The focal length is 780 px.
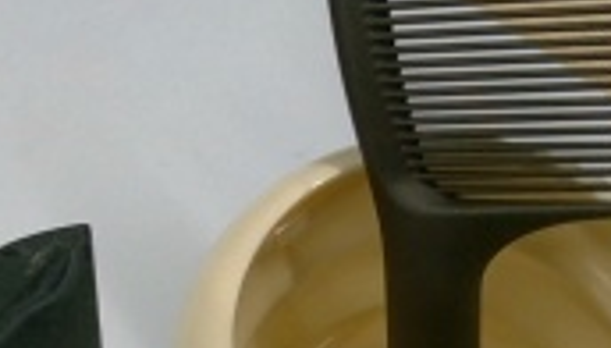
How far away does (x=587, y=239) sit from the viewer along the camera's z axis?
15.3cm

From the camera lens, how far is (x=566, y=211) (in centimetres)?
11.0

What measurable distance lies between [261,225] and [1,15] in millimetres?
247

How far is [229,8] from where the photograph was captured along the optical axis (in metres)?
0.342

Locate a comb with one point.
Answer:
(392, 332)

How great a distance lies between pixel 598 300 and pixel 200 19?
22.8 cm

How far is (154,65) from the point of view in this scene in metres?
0.320

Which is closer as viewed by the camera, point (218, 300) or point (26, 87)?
point (218, 300)

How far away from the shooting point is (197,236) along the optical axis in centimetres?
26.4

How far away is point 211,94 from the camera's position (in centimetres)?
30.8

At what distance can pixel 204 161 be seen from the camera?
0.936 feet

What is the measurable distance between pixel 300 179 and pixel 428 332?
0.041 metres

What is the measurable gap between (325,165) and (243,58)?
174mm

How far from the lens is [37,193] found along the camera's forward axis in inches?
10.98

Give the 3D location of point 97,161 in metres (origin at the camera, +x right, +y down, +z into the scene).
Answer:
(-0.076, -0.004, 0.288)

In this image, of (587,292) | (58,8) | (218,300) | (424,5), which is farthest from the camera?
(58,8)

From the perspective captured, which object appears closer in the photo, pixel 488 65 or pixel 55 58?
pixel 488 65

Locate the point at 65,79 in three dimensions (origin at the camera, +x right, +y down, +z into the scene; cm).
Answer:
(-9.6, -3.8, 31.6)
